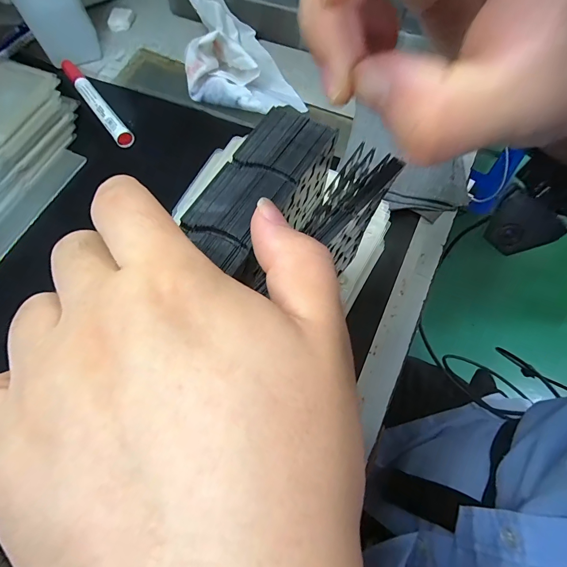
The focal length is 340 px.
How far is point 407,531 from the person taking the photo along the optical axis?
30.1 centimetres

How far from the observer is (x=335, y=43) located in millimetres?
89

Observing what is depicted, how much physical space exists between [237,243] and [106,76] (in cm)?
37.4

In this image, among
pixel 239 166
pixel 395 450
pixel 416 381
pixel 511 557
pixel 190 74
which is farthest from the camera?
pixel 416 381

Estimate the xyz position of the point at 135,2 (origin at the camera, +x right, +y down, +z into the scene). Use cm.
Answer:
(-18.2, -34.6, 41.4)

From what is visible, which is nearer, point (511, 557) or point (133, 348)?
point (133, 348)

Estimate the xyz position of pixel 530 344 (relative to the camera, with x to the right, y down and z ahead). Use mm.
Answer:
(899, 223, 1222)

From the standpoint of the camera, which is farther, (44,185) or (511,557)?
(44,185)

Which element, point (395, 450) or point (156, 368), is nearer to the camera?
point (156, 368)

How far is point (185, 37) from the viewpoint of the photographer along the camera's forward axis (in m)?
0.387

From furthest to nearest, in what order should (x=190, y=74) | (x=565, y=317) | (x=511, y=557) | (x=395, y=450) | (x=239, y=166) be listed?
(x=565, y=317) > (x=395, y=450) > (x=190, y=74) > (x=511, y=557) > (x=239, y=166)

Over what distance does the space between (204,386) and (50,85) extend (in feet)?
1.230

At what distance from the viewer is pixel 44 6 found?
330 mm

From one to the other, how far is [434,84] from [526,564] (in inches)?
10.57

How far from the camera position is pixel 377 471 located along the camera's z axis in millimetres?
367

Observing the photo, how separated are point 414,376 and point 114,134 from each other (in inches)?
17.59

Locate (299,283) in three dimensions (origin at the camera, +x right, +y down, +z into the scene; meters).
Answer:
(0.005, 0.000, 0.099)

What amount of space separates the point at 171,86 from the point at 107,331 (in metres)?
0.367

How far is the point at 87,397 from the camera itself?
76 mm

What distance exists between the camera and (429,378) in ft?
1.455

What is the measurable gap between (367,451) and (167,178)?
1.140 feet

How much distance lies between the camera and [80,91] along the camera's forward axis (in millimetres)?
345

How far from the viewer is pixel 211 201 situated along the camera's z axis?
13.2cm
